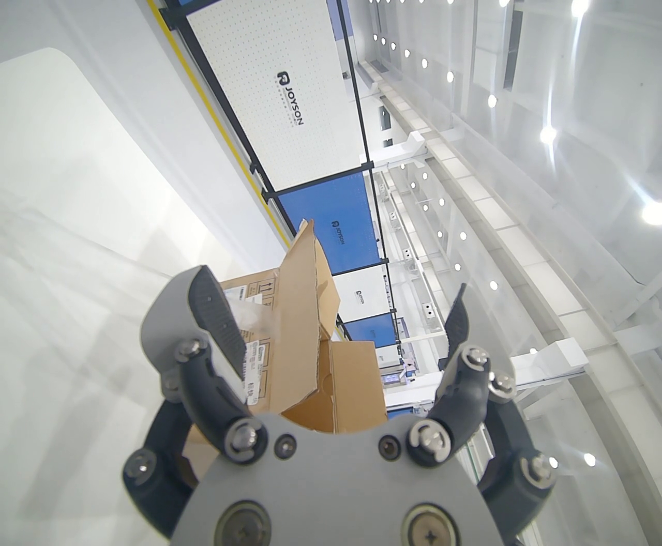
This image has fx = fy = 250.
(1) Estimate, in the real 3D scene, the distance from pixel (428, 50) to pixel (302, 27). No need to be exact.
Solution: 6.1 m
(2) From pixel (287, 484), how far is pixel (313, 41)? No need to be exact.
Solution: 2.4 m
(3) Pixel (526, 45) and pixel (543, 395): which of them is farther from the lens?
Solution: Pixel (543, 395)
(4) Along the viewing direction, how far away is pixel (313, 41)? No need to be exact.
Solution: 1.7 m
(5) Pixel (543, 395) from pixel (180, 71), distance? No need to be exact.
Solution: 7.1 m
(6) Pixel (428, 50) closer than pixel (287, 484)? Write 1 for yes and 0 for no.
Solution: 0
